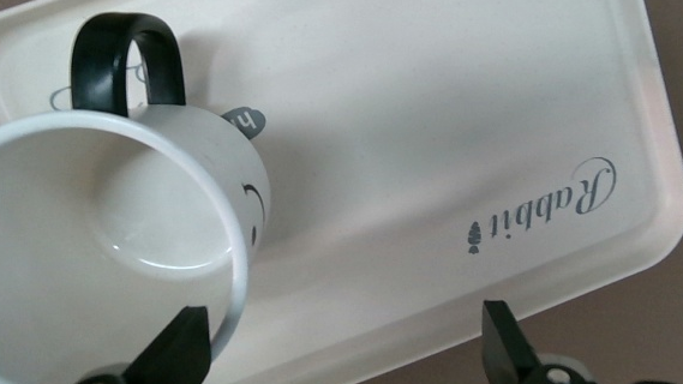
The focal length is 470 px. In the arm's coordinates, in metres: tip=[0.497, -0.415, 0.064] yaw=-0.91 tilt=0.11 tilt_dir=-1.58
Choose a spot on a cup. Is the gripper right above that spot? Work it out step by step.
Cup: pixel (126, 221)
Spot straight below the gripper: (344, 240)
Offset right in the picture ≈ -0.104 m
Offset up in the picture ≈ 0.015 m
Picture right, in the arm's axes = (cos(yaw), sin(yaw)) = (cos(-0.91), sin(-0.91)) = (0.614, -0.790)
Picture up, in the arm's axes = (-sin(yaw), cos(yaw)) = (0.790, 0.614)
Move = offset right × picture right + offset up × picture up = -0.104 × (0.614, -0.790) + 0.015 × (0.790, 0.614) = (-0.052, 0.091) m
New position = tip + move = (0.497, -0.415) + (-0.052, 0.091) = (0.445, -0.324) m
Length of the move = √((-0.052)² + 0.091²) = 0.105 m
Lined up (within 0.02 m)? 0.105 ≥ 0.02, so no
